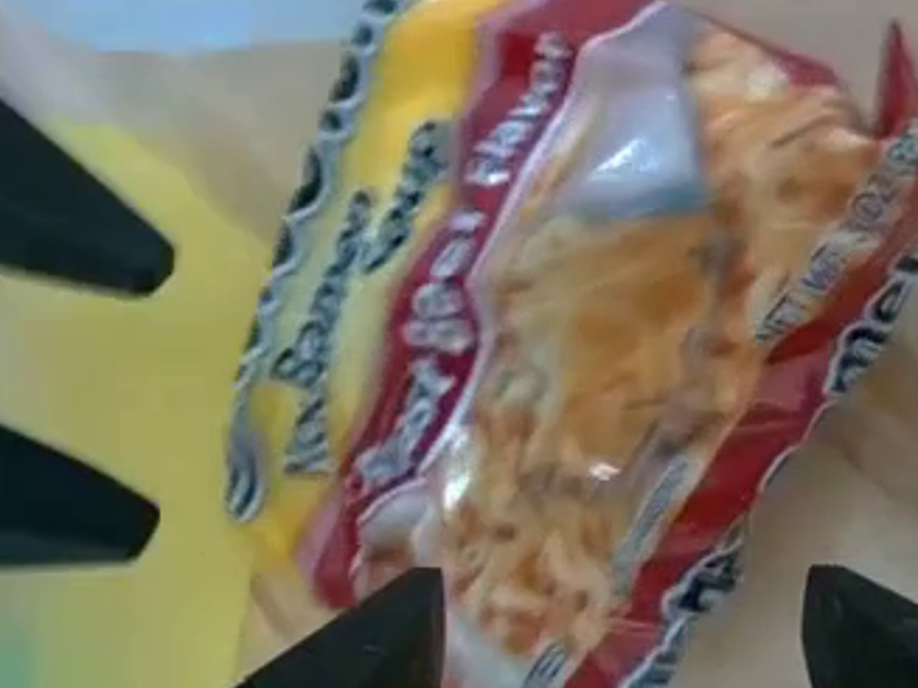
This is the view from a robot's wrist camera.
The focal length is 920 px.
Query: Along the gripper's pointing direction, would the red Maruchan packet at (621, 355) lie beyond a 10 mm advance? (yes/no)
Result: yes
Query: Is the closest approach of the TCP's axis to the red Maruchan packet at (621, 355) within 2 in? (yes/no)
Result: yes
